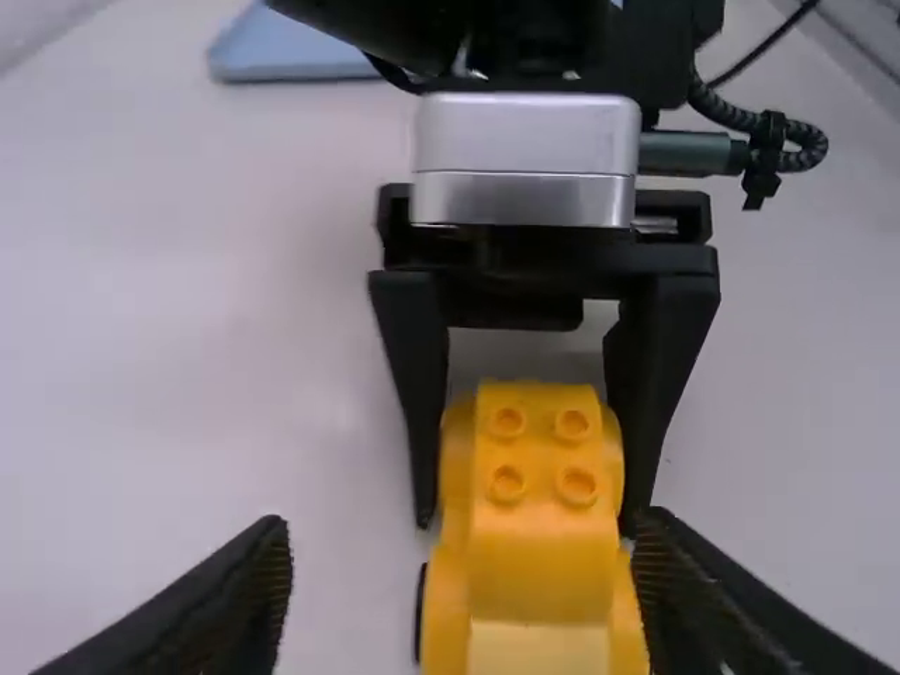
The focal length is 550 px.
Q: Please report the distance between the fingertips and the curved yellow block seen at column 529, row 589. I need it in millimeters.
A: 35 mm
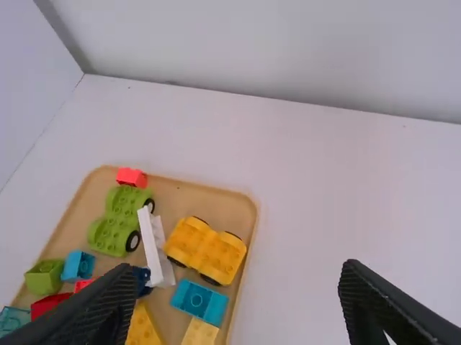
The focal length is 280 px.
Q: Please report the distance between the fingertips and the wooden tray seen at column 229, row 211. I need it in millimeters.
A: 294 mm
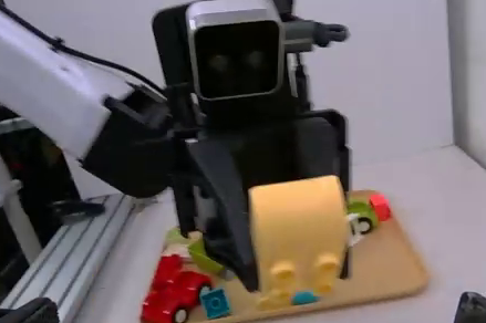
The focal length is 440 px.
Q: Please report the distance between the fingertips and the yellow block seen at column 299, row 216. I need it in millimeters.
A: 58 mm
